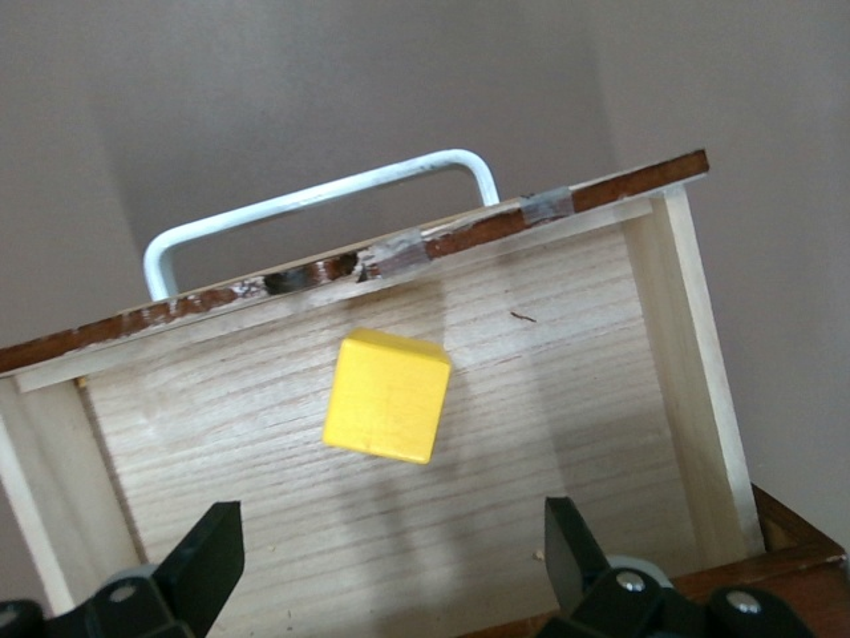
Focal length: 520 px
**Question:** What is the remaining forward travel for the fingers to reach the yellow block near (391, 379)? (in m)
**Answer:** 0.069 m.

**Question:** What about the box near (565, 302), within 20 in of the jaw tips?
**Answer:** Yes

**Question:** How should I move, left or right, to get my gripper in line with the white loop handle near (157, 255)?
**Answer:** Going by the photo, left.

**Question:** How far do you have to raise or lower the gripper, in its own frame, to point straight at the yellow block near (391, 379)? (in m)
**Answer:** For the arm to point straight at the yellow block near (391, 379), its up/down shift in the tool frame is 0.026 m up.

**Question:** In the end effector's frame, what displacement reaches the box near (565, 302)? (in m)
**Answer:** Using the gripper's own axes, the move from the fingertips to the box near (565, 302) is 0.086 m to the right, 0.056 m up and 0.120 m forward.

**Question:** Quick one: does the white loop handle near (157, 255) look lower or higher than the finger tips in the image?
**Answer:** The white loop handle near (157, 255) is higher in the image.

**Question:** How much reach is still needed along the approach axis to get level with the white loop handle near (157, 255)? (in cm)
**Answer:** Something like 7.9 cm.

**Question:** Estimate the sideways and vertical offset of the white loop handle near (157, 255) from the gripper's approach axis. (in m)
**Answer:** Move 0.112 m to the left and 0.081 m up.

